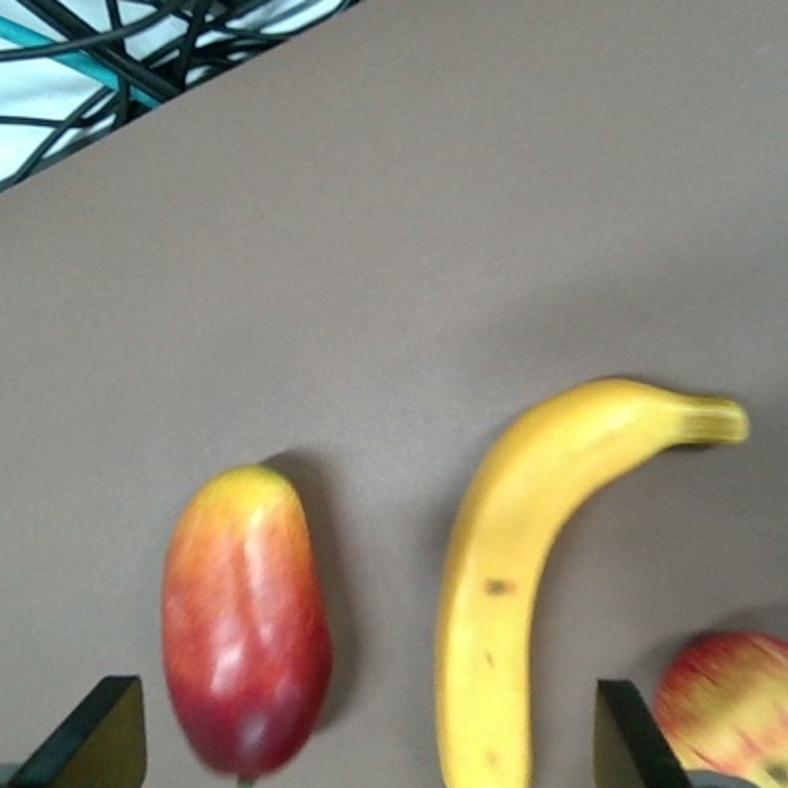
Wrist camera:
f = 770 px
Query: the apple located at 775,739 less than 30 cm from the end effector fingertips
Answer yes or no.
Result: yes
Query: Compute the depth of the red-yellow mango located at 247,621 in camera coordinates.
Result: roughly 28.0 cm
Query: The red-yellow mango located at 247,621 sideways from the fingers: how far?
Result: left: 5.2 cm
